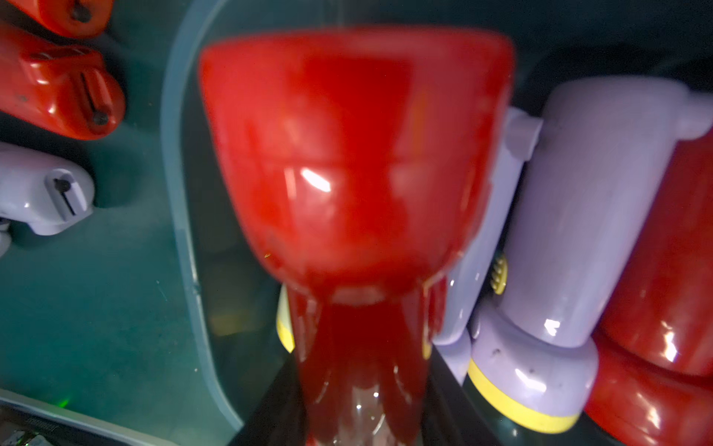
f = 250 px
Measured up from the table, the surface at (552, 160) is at 3 cm.
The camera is 12 cm above the table.
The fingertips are 5 cm off the table.
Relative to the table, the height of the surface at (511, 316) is 3 cm.
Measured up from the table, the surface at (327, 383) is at 8 cm.
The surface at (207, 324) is 6 cm above the table.
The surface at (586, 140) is 3 cm above the table.
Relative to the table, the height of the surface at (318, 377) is 8 cm.
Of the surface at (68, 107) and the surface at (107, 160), the surface at (68, 107) is higher.
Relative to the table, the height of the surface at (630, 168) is 4 cm.
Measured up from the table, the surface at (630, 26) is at 0 cm.
